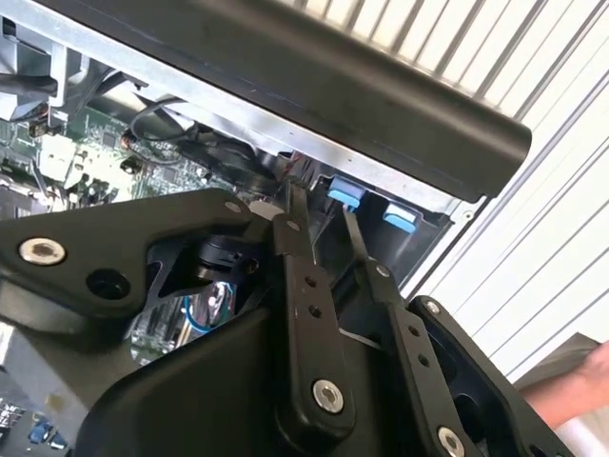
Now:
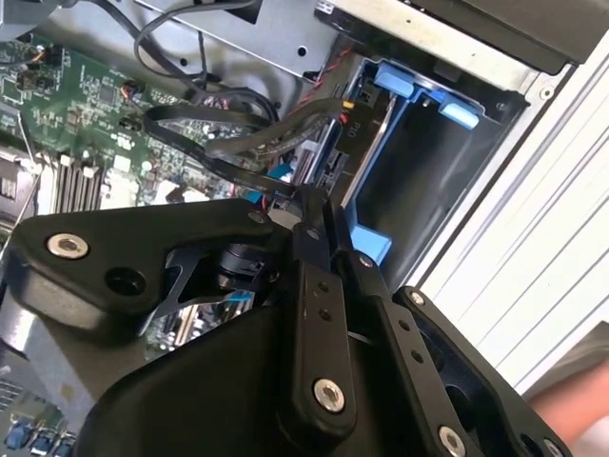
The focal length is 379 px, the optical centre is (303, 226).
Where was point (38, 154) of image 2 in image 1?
[49, 188]
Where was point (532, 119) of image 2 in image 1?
[458, 233]
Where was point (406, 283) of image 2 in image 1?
hidden
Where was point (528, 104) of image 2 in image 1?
[453, 222]
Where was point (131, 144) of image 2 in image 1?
[132, 182]
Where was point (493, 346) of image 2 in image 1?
hidden
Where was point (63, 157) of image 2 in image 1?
[71, 195]
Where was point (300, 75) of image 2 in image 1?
[275, 154]
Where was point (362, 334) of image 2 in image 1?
on the gripper
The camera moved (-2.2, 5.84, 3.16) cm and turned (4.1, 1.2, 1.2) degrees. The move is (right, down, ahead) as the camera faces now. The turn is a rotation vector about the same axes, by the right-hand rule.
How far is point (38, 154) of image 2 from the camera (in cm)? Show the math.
In image 1: (49, 188)
Lens distortion: small
With the camera's turn undone = (49, 188) rotated by (-4.1, -1.2, -1.2) degrees = (38, 220)
Disparity in y = 220 - 154 = 66 px
Pixels from centre = 220 - 226 = -6 px
Depth = (focal length * move down - pixels from centre * move ahead) / disparity = (379 * 5.84 - (-6) * 3.16) / 66 = (2213.36 - (-18.96)) / 66 = 2232.32 / 66 = 33.8 cm
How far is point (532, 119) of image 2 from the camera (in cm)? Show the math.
In image 1: (458, 233)
Lens distortion: small
With the camera's turn undone = (458, 233) rotated by (-4.1, -1.2, -1.2) degrees = (450, 257)
Disparity in y = 257 - 119 = 138 px
Pixels from centre = 257 - 226 = 31 px
Depth = (focal length * move down - pixels from centre * move ahead) / disparity = (379 * 5.84 - 31 * 3.16) / 138 = (2213.36 - 97.96) / 138 = 2115.4 / 138 = 15.3 cm
